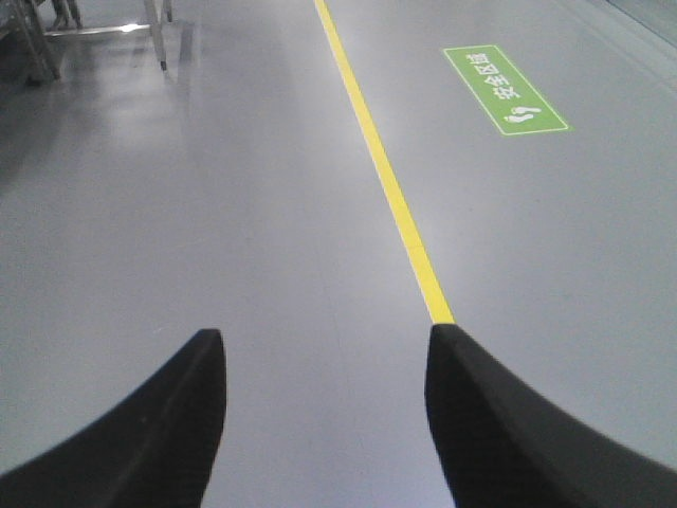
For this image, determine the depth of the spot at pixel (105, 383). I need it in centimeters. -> approx. 114.4 cm
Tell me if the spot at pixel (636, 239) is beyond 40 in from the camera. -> yes
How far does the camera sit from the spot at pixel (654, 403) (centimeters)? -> approx. 115.9 cm
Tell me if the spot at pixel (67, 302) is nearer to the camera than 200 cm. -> yes
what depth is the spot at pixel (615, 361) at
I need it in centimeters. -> approx. 123.8 cm
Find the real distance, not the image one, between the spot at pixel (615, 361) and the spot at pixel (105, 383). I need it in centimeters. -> approx. 117.2 cm
